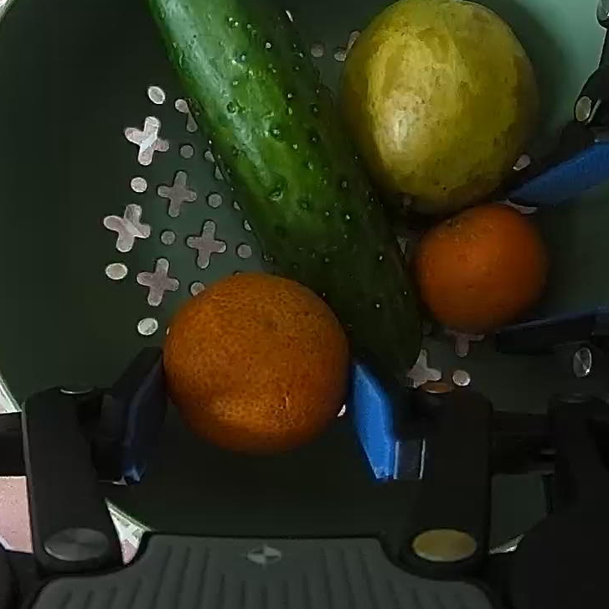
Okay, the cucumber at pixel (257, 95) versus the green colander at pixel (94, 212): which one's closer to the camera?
cucumber

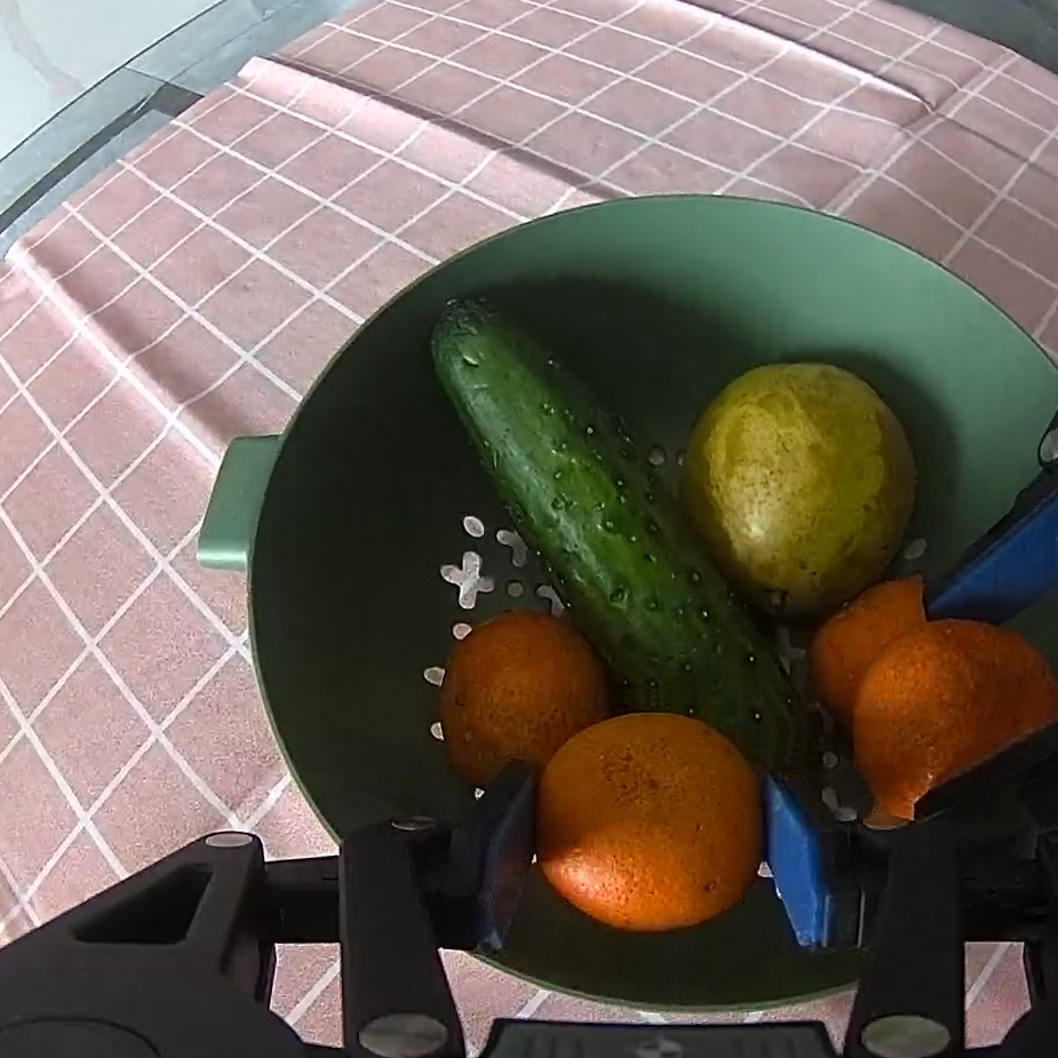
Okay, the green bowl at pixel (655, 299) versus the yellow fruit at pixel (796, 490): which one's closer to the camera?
yellow fruit

